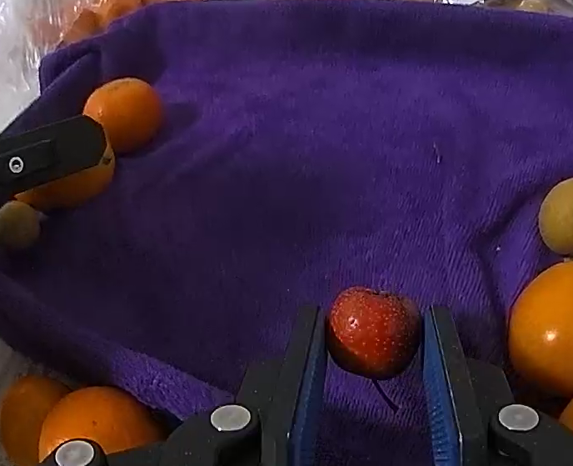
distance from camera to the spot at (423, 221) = 178 mm.
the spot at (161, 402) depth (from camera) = 122 mm.
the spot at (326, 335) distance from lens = 117 mm.
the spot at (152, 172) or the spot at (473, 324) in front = The spot at (473, 324).
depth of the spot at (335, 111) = 236 mm.
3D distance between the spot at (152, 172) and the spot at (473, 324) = 161 mm.
